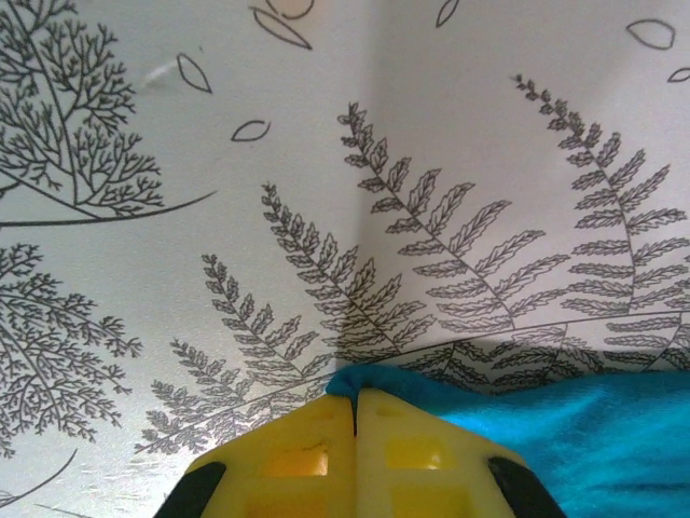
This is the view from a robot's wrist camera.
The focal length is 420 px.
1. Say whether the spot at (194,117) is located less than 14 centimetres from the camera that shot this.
Yep.
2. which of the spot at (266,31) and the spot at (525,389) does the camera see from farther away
When the spot at (266,31) and the spot at (525,389) are compared by camera distance, the farther is the spot at (525,389).
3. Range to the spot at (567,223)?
Relative to the camera, the spot at (567,223) sits at a depth of 8.0 centimetres.
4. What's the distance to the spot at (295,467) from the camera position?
The distance from the camera to the spot at (295,467) is 7.3 centimetres.
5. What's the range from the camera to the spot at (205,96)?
The depth at the spot at (205,96) is 6.8 centimetres.
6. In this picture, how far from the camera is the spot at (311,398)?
The spot at (311,398) lies at roughly 9.4 centimetres from the camera.
